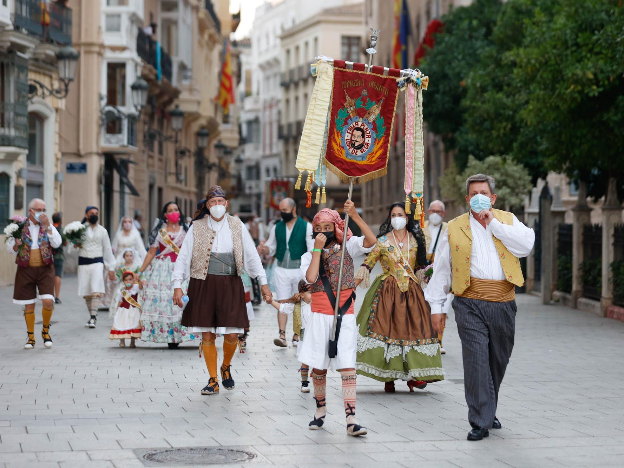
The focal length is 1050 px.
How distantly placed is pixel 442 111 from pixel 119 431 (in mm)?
26007

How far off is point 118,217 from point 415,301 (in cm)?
2771

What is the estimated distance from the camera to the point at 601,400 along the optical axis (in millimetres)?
9285

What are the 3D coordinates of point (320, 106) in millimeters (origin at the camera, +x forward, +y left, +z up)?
(8156, -65, 984)

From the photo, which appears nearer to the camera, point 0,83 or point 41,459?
point 41,459

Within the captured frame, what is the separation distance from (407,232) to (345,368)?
2742 millimetres

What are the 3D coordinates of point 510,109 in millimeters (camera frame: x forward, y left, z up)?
(24001, -4524, 2839)

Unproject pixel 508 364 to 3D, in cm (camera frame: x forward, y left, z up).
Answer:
(1206, -226, -150)

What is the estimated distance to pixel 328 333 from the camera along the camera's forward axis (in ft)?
25.8

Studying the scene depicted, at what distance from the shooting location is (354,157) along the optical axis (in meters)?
8.47

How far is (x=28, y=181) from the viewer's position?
27231 mm

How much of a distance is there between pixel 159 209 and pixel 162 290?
107 feet

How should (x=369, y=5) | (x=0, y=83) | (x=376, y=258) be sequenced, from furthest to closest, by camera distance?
(x=369, y=5)
(x=0, y=83)
(x=376, y=258)

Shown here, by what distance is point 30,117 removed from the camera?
2801 cm

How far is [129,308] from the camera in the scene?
43.9 ft

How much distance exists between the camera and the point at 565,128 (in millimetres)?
19139

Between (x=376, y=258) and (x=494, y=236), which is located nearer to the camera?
(x=494, y=236)

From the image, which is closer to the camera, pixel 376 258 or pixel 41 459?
pixel 41 459

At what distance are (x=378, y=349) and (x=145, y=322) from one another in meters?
4.25

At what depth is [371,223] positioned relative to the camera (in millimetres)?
66828

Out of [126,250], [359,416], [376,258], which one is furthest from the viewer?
[126,250]

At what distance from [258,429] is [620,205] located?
38.5 ft

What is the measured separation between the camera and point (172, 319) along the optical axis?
43.0ft
